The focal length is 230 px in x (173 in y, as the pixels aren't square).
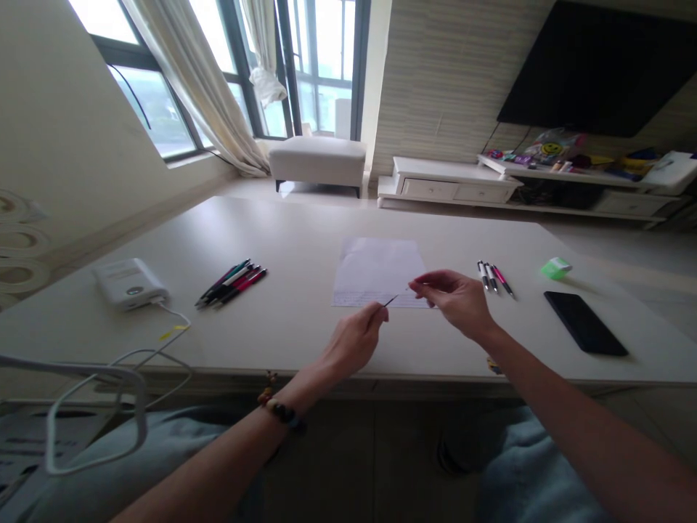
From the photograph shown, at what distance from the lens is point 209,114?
1.563 metres

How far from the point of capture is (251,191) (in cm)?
198.8

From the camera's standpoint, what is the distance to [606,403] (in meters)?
0.514

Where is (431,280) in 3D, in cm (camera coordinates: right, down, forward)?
(11.6, 3.5, 30.5)

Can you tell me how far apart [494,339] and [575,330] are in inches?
12.17

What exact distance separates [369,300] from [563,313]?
0.399 meters

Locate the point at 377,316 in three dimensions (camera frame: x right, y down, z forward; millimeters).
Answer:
(43, 102, 317)

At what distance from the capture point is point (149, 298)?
433mm

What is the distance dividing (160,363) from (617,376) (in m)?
0.672

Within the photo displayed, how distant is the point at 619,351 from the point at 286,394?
544 mm

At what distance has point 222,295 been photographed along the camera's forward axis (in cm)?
45.5

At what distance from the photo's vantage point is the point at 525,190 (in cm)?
171.0

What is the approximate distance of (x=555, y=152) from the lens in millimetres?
1498

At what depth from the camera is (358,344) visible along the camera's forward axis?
282 millimetres

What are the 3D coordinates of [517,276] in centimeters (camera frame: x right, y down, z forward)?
(41.7, 5.0, 51.5)

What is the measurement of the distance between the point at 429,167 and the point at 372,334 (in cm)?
178.1

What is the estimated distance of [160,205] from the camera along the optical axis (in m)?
1.586
